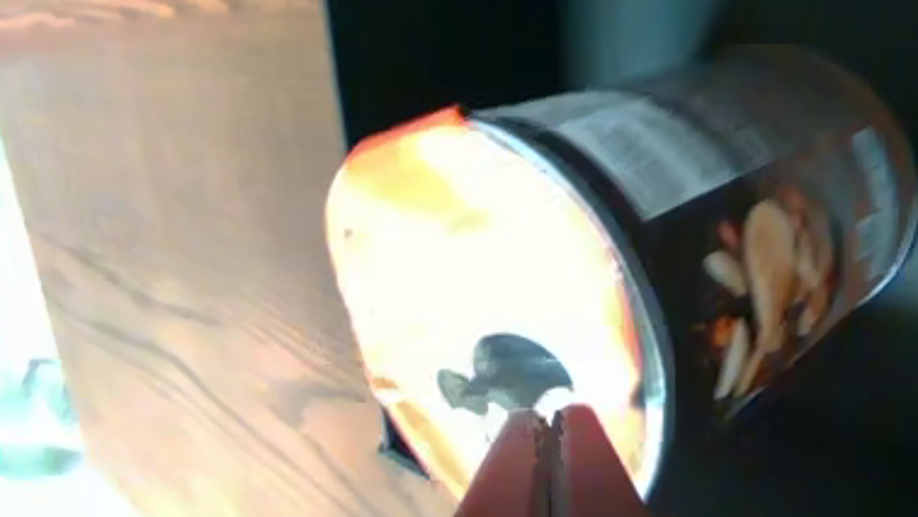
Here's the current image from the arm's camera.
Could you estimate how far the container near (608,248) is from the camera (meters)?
0.099 m
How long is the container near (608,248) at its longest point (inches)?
4.5 in
